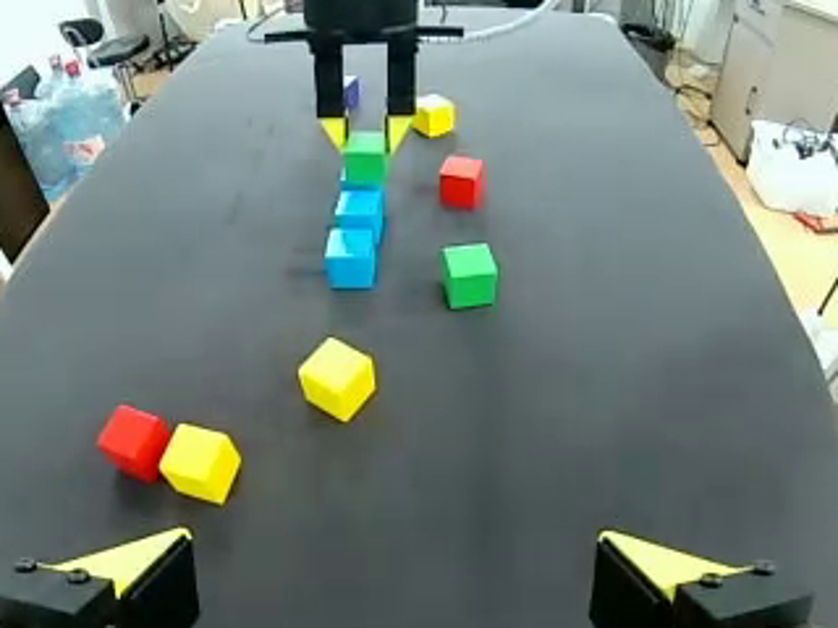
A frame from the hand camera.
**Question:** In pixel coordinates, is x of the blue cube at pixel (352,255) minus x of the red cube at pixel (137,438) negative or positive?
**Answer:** positive

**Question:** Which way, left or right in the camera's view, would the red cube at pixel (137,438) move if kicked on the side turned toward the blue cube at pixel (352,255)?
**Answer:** left

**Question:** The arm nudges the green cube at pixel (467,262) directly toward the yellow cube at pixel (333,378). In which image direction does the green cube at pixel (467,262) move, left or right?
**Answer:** left

